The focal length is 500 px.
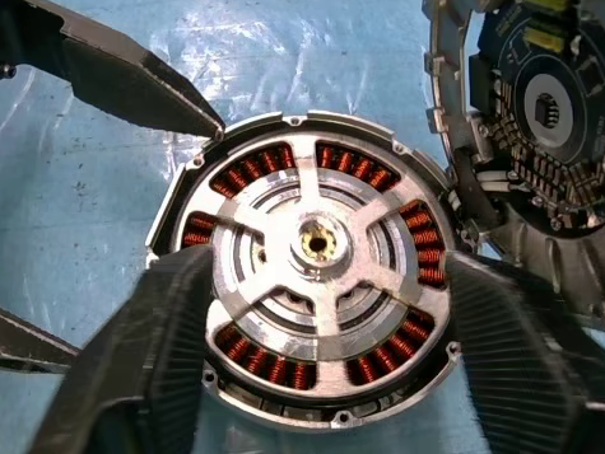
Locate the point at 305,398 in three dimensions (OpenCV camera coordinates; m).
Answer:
(0.001, 0.043, 0.125)

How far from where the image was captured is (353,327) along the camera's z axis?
5.34 inches

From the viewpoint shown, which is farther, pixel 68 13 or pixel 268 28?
pixel 268 28

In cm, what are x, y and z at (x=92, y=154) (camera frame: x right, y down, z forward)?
(-7.9, -2.7, 18.4)

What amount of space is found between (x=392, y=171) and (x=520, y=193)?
4.1 centimetres

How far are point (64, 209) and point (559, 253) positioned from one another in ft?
0.50

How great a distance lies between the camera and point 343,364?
131 mm

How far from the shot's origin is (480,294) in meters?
0.09

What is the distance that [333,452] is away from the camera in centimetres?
14.9

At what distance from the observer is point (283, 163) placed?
154mm

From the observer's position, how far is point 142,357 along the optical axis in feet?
0.21

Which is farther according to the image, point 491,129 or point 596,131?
point 491,129

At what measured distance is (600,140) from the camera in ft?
0.31

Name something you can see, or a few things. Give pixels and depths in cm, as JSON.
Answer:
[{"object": "rotor", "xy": [312, 244], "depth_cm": 14.4}, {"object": "housing", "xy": [315, 289], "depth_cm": 13.8}, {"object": "lid", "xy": [561, 112], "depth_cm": 10.4}]

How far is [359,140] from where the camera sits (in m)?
0.16

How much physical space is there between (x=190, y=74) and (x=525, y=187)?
139mm

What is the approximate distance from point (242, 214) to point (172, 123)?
0.115ft

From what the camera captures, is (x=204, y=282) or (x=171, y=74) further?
(x=171, y=74)
